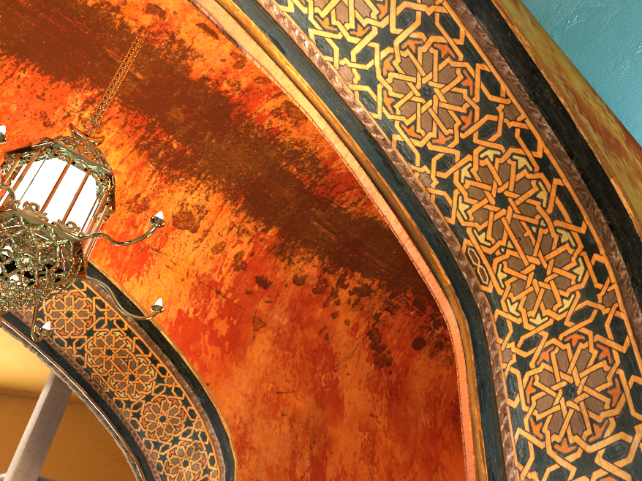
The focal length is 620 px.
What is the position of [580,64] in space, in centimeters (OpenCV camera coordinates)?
(152, -107, 356)

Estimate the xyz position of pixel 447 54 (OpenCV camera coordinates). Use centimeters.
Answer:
(62, -95, 316)

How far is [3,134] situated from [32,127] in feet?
7.25

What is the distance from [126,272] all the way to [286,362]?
141 cm

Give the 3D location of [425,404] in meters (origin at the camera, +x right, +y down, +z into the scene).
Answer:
(1.06, 1.66, 6.15)

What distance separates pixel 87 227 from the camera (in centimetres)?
316

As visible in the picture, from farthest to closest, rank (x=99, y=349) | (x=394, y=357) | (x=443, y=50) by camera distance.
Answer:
(x=394, y=357)
(x=99, y=349)
(x=443, y=50)

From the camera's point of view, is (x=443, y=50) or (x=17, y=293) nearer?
(x=17, y=293)

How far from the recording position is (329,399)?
212 inches

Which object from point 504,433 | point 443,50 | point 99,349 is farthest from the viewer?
point 99,349

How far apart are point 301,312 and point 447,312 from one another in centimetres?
235

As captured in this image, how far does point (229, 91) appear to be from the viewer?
15.9ft

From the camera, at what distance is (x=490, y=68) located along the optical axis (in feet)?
10.1

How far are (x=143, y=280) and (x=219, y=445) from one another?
1324 mm

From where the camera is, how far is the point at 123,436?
5.37 m

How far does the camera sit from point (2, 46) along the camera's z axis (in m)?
4.61

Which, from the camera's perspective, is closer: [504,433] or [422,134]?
[504,433]

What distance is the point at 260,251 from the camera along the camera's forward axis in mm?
5458

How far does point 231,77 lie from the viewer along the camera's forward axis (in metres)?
4.76

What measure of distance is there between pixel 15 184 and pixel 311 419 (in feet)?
9.65

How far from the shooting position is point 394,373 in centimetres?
606

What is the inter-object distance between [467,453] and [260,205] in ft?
10.1

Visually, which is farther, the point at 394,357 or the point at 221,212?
the point at 394,357
